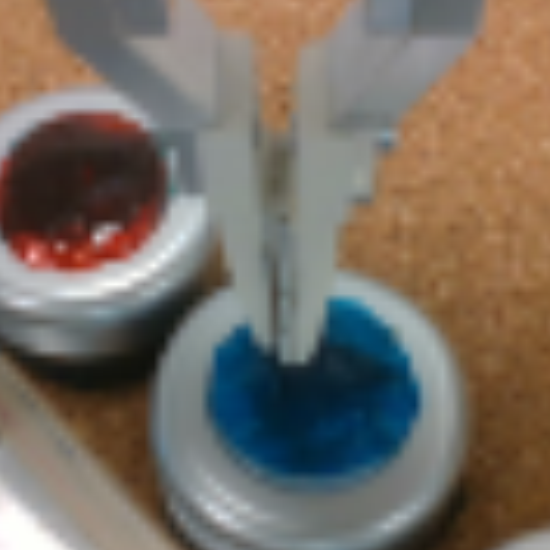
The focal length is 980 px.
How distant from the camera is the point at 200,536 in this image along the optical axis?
203 millimetres

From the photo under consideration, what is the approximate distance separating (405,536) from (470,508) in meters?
0.040

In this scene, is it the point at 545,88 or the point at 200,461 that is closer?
the point at 200,461

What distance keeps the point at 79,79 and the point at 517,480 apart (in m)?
0.176

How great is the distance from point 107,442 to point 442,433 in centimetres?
8.7

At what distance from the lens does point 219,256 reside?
9.44 inches

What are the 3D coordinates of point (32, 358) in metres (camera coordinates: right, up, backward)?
(-0.059, -0.021, -0.243)

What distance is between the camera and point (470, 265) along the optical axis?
26.5cm

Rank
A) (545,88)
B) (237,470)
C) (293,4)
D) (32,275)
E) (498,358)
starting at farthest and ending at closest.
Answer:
(293,4) → (545,88) → (498,358) → (32,275) → (237,470)

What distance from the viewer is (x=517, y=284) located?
262 mm

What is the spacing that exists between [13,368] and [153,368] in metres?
0.037

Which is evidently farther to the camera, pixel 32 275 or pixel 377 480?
pixel 32 275

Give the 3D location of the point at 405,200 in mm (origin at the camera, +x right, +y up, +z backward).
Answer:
(37, 21, -277)

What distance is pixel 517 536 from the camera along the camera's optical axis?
0.743 ft

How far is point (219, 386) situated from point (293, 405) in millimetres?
17

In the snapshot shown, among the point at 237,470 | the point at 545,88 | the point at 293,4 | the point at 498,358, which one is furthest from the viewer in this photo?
the point at 293,4

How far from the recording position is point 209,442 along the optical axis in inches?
7.78

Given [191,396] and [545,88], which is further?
[545,88]

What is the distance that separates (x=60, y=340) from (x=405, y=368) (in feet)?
0.269

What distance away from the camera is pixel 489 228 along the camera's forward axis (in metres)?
0.271

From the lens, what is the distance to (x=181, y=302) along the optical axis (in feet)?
0.770

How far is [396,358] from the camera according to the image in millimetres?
202

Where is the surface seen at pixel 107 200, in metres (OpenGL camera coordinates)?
(-0.039, 0.017, -0.229)
